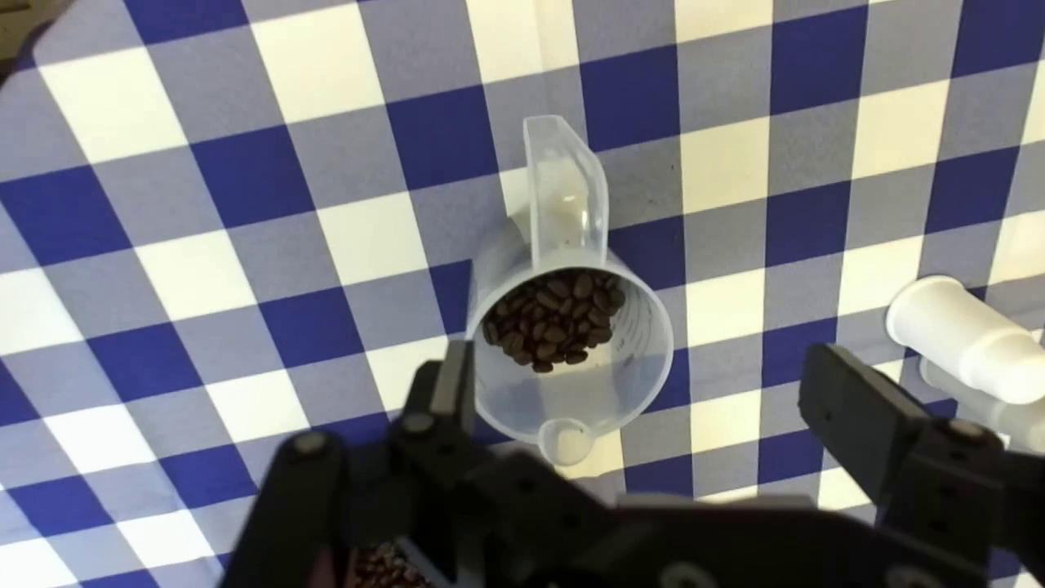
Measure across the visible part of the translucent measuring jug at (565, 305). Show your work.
Actual size ≈ 15.4 cm
Opposite edges: (540, 116), (585, 456)
Size in the image = sqrt((585 - 540)^2 + (456 - 116)^2) = 343 px
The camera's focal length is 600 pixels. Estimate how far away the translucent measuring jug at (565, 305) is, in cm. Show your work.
Distance = focal length * actual size / size in the image = 600 * 15.4 / 343 = 26.9 cm
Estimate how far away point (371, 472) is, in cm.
11.1
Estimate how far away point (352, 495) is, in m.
0.109
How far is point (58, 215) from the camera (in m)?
0.271
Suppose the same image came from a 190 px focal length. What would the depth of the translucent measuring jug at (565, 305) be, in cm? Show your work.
Distance = focal length * actual size / size in the image = 190 * 15.4 / 343 = 8.5 cm
